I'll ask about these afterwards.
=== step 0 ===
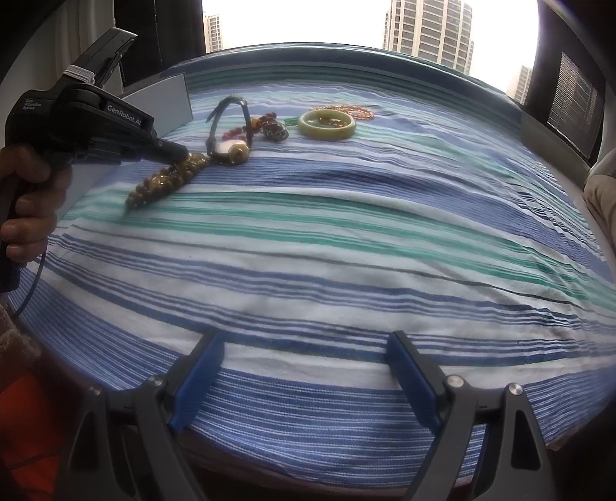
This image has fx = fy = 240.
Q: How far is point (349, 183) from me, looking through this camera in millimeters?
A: The camera is 203 millimeters from point (349, 183).
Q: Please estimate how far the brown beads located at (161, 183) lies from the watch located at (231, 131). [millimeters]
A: About 135 millimeters apart.
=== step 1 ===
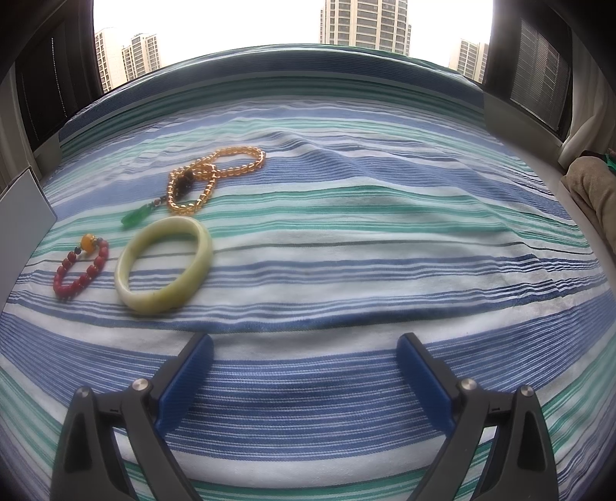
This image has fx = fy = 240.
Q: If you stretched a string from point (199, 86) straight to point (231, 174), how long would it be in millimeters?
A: Best guess: 378 millimeters.
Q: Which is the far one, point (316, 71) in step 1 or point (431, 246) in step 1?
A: Point (316, 71) in step 1.
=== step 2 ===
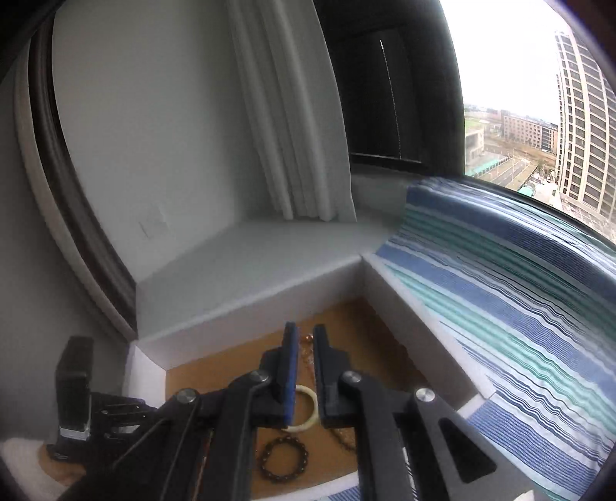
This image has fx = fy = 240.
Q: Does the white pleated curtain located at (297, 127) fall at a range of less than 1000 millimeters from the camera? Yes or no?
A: yes
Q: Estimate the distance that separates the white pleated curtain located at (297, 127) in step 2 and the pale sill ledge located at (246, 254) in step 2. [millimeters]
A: It's about 390 millimeters.
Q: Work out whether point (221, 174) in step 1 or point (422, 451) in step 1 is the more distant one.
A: Point (221, 174) in step 1 is more distant.
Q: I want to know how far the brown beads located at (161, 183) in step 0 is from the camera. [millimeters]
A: It's 195 millimeters away.
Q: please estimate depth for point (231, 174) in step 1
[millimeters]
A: Its depth is about 212 millimeters.
